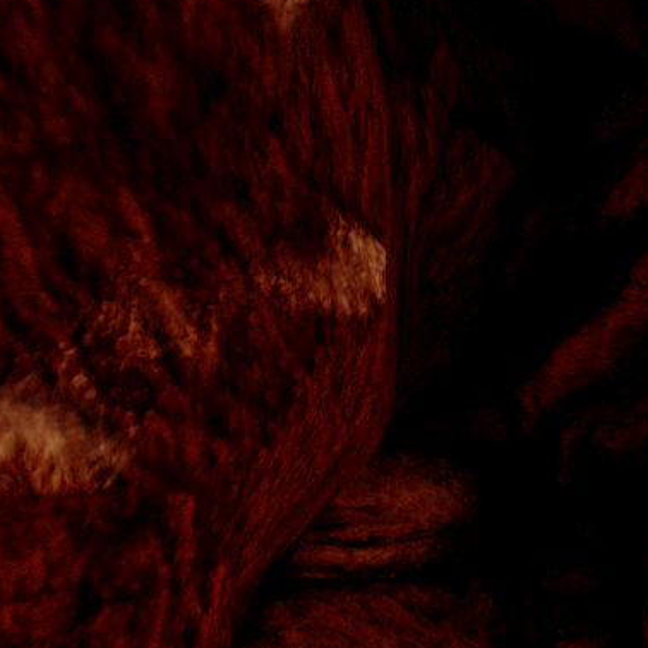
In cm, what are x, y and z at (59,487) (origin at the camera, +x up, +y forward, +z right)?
(-50, 161, -80)

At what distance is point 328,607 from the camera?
7.39 metres

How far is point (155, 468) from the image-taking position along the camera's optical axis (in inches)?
75.9

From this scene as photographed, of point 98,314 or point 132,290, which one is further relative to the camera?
point 132,290

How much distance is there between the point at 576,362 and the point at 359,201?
4203mm

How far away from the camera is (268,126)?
8.46 feet

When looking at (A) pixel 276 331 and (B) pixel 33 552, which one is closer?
(B) pixel 33 552

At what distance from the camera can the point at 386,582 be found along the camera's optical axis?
762cm

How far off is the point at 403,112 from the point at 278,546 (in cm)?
351

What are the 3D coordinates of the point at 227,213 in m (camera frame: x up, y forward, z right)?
(0.46, 2.36, -0.42)

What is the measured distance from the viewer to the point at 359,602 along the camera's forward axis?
747cm

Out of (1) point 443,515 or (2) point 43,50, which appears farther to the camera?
(1) point 443,515

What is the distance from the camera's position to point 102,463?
1744 millimetres

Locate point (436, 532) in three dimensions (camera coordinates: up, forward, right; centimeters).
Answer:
(-307, 789, 164)

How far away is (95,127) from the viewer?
1.90m

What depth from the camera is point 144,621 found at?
7.04 feet

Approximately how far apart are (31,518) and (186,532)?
764 millimetres

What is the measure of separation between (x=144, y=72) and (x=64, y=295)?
892 mm

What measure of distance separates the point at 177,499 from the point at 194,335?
65 cm

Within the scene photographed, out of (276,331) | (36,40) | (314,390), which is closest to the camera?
(36,40)

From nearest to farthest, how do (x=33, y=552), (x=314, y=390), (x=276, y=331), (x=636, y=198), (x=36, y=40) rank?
(x=33, y=552), (x=36, y=40), (x=276, y=331), (x=314, y=390), (x=636, y=198)

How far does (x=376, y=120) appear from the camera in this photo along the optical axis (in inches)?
143

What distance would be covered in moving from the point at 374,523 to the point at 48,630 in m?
6.48
